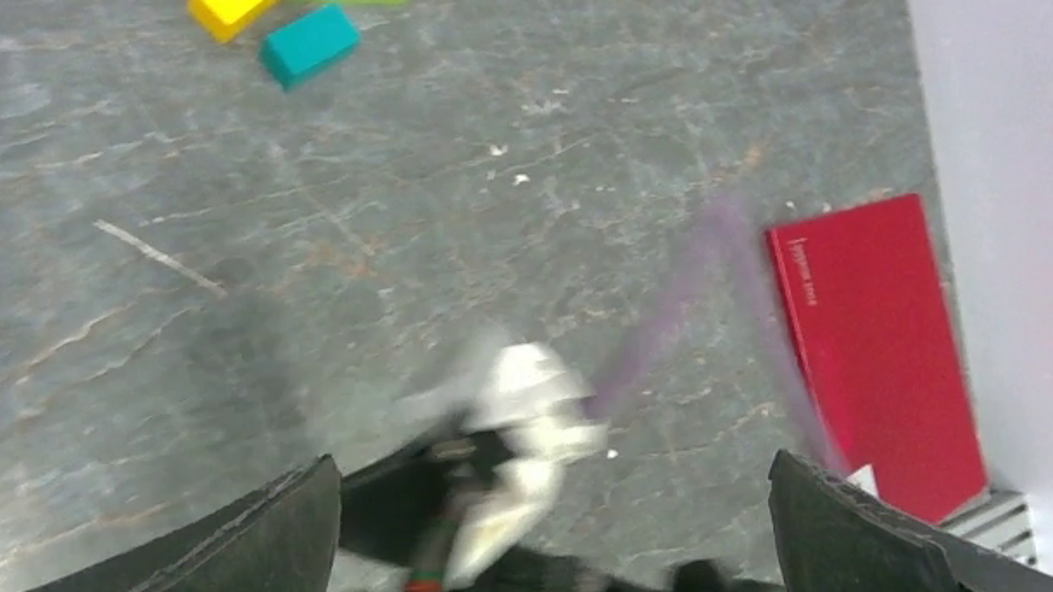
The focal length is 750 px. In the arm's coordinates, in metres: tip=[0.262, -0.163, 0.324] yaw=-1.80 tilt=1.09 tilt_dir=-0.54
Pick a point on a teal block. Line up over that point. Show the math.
Teal block: pixel (316, 40)
Going straight down, the gripper lands at: (280, 470)
Error right in the image ≈ 0.004 m
Error up in the image ≈ 0.243 m
Image right, in the arm's axes = (cos(yaw), sin(yaw)) = (cos(-1.80), sin(-1.80)) = (-0.227, -0.974)
Image up, in the arm's axes = (-sin(yaw), cos(yaw)) = (0.974, -0.227)
Move = error right × image right + error up × image up = 0.004 × (-0.227, -0.974) + 0.243 × (0.974, -0.227) = (0.236, -0.059) m
Goal = tip + move = (0.262, -0.163) + (0.236, -0.059) = (0.498, -0.222) m
Distance to move = √(0.236² + (-0.059)²) = 0.243 m
Lined up already (within 0.02 m)? 0.243 ≥ 0.02, so no
